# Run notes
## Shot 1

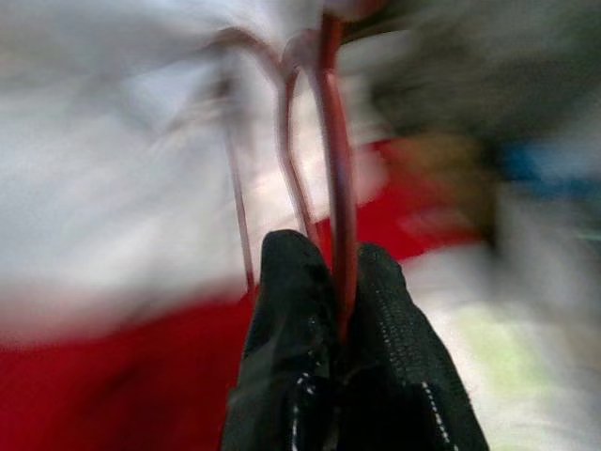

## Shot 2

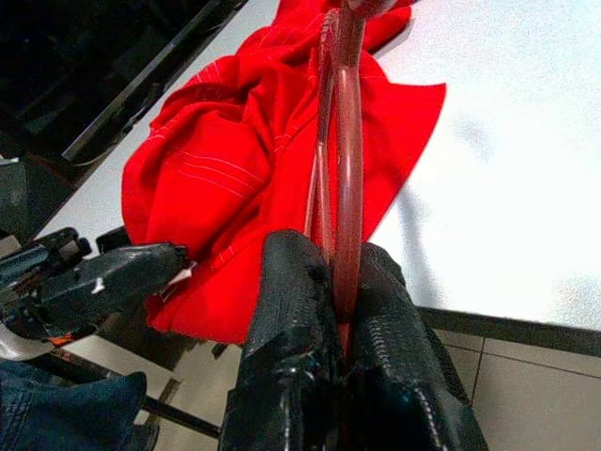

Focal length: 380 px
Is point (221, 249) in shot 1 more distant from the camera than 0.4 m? No
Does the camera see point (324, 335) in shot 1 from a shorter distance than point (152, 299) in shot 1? Yes
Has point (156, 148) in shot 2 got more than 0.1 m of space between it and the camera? Yes
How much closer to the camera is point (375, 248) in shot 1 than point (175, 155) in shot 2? 0.15 m
